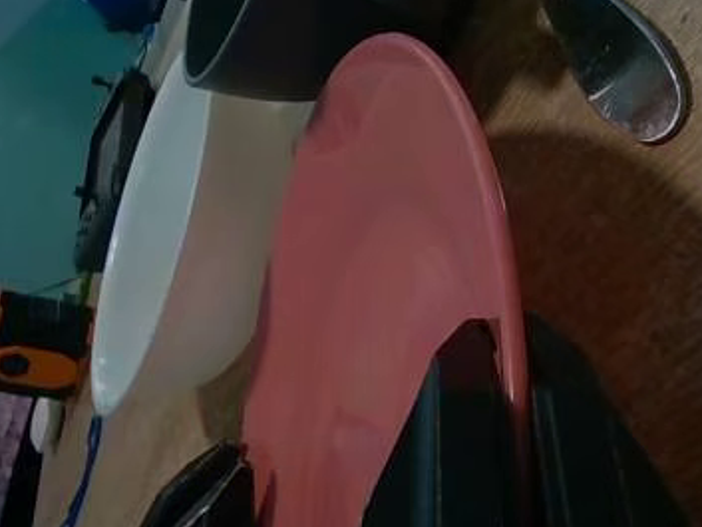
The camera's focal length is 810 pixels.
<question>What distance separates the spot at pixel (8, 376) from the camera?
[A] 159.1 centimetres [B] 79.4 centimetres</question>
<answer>[B] 79.4 centimetres</answer>
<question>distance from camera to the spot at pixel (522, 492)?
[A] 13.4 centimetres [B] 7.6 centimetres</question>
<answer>[B] 7.6 centimetres</answer>
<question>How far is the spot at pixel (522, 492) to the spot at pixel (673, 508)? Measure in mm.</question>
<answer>14 millimetres</answer>
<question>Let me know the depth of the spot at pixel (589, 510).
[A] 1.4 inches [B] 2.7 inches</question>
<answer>[B] 2.7 inches</answer>
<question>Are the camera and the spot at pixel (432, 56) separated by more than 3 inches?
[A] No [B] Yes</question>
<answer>[B] Yes</answer>
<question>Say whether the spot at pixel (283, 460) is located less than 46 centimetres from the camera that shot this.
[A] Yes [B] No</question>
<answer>[A] Yes</answer>
